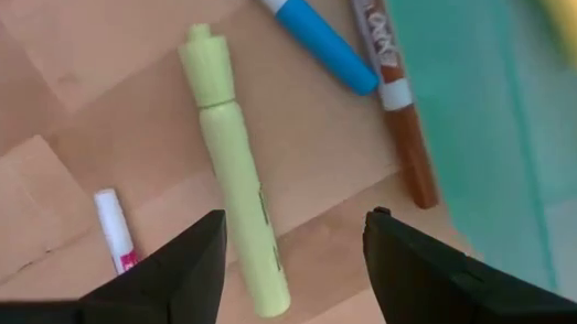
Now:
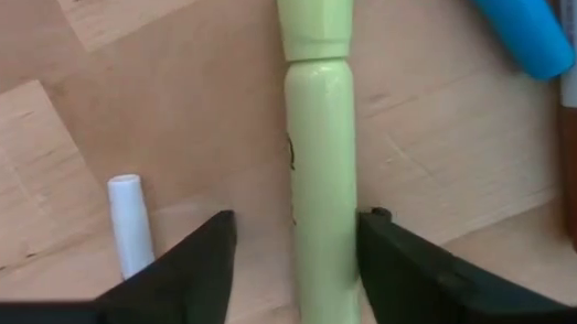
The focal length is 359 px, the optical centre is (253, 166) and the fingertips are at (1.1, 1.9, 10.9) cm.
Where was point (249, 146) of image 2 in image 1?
[185, 161]
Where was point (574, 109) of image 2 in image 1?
[390, 112]
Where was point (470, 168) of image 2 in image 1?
[334, 157]
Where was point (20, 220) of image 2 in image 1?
[38, 228]
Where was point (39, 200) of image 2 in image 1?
[49, 212]
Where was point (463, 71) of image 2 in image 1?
[317, 95]
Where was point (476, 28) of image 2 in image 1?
[318, 67]
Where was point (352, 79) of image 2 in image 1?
[242, 113]
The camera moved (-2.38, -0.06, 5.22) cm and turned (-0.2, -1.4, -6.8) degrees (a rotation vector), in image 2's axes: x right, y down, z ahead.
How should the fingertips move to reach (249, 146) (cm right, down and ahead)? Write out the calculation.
In image 1: (185, 161)
Lens distortion: small
With the camera's turn undone = (185, 161) rotated by (0.2, 1.4, 6.8) degrees = (195, 152)
Shift in x = 195 - 249 = -54 px
Pixels from centre = 195 - 253 = -58 px
Depth = (focal length * move right - pixels from centre * move ahead) / shift = (359 * (-2.38) - (-58) * 5.22) / (-54) = (-854.42 - (-302.76)) / (-54) = -551.66 / (-54) = 10.2 cm
Right of the camera = (x - centre x) * depth / focal length = (249 - 253) * 10.2 / 359 = -0.1 cm
Down from the camera = (y - centre y) * depth / focal length = (146 - 166) * 10.2 / 359 = -0.6 cm
Offset = (right, down, depth) - fingertips = (-0.1, -0.6, 10.2) - (1.1, 1.9, 10.9) = (-1.2, -2.5, -0.7) cm
Would the fingertips close on that exact spot? no
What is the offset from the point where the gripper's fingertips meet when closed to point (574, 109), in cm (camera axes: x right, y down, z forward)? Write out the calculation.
In image 1: (390, 112)
Lens distortion: small
With the camera's turn undone = (390, 112) rotated by (0.2, 1.4, 6.8) degrees = (406, 127)
Shift in x = 406 - 574 = -168 px
Pixels from centre = 406 - 253 = 153 px
Depth = (focal length * move right - pixels from centre * move ahead) / shift = (359 * (-2.38) - 153 * 5.22) / (-168) = (-854.42 - 798.66) / (-168) = -1653.08 / (-168) = 9.8 cm
Right of the camera = (x - centre x) * depth / focal length = (574 - 253) * 9.8 / 359 = 8.8 cm
Down from the camera = (y - centre y) * depth / focal length = (109 - 166) * 9.8 / 359 = -1.6 cm
Offset = (right, down, depth) - fingertips = (8.8, -1.6, 9.8) - (1.1, 1.9, 10.9) = (7.7, -3.5, -1.1) cm
Would the fingertips close on that exact spot? no
